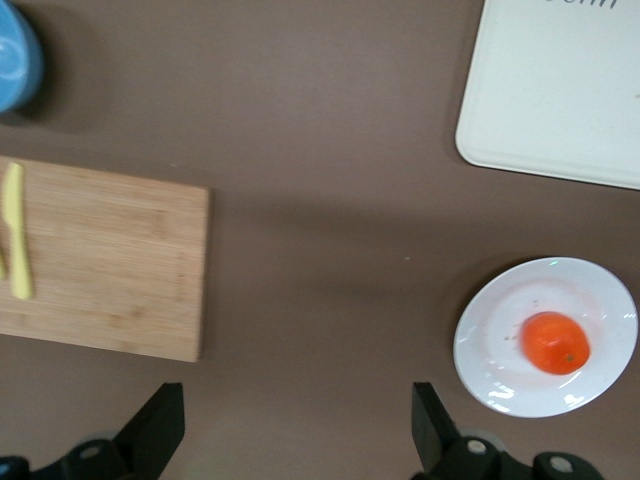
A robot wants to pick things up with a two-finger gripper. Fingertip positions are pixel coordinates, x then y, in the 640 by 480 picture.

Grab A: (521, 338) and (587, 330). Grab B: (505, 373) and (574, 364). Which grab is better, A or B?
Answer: A

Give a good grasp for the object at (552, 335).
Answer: [[526, 365], [581, 319]]

